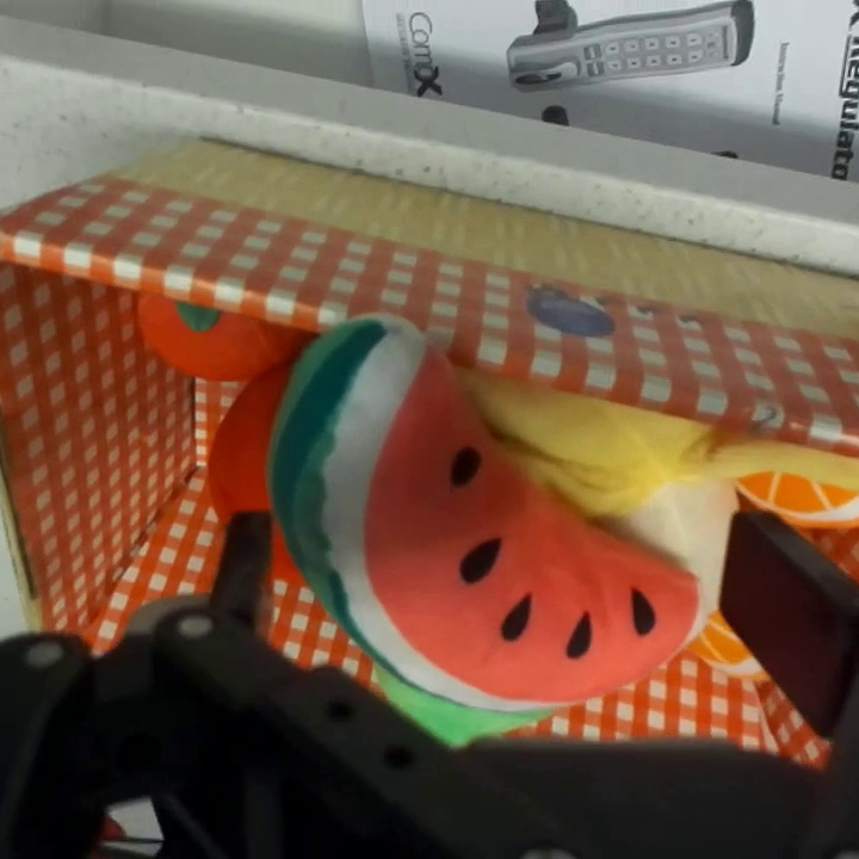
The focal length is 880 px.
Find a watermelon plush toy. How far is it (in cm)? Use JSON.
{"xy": [511, 612], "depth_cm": 17.9}
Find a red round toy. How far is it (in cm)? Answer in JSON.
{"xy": [214, 344], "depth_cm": 24.0}
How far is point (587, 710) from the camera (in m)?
0.299
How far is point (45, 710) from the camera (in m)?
0.097
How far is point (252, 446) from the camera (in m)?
0.240
